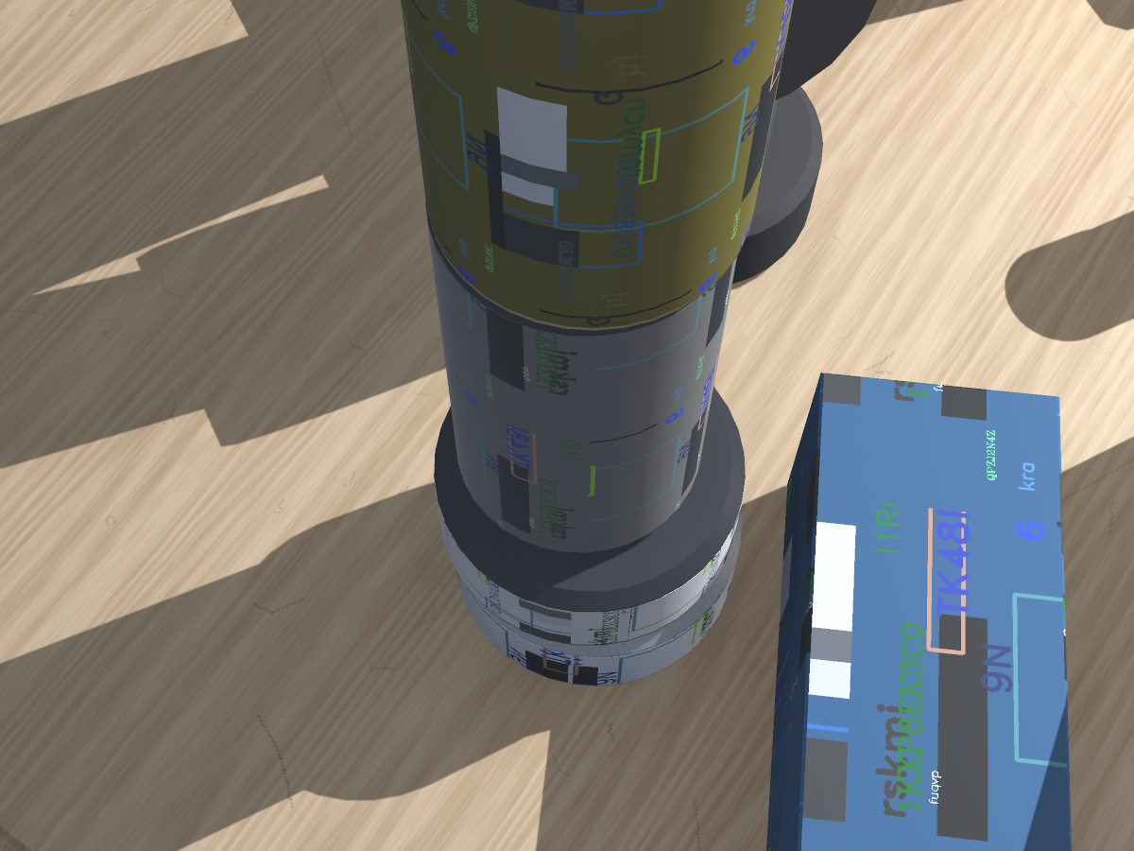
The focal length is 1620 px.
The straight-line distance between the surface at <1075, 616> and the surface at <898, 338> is 11 cm.
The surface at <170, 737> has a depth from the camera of 48 cm.
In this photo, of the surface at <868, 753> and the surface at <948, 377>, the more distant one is the surface at <948, 377>.
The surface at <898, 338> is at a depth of 54 cm.
